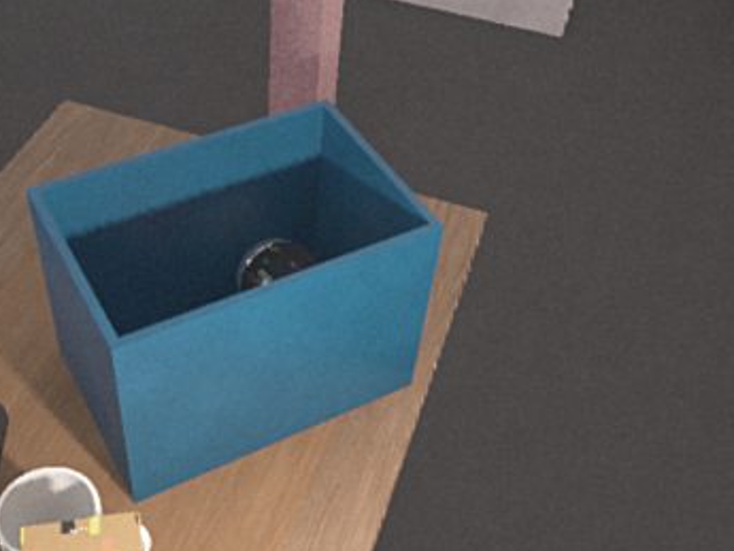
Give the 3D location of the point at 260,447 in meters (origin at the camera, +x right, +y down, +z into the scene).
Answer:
(-0.102, 0.163, 0.930)

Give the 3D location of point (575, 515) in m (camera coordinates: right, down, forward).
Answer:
(0.356, 0.414, 1.730)

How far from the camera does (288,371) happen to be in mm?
867

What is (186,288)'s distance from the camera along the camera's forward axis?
1017 mm

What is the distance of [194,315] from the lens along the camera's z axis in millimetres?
752

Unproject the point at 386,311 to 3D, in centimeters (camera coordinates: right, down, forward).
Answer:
(1.6, 3.2, 88.7)

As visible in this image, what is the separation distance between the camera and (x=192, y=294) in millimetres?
1030

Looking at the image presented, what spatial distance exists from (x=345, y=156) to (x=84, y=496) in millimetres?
393

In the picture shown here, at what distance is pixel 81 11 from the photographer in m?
2.676

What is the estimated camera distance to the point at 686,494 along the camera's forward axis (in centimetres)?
178.4

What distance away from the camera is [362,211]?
0.952 meters

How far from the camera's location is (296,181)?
1.001 m

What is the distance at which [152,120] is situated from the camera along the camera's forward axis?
93.55 inches
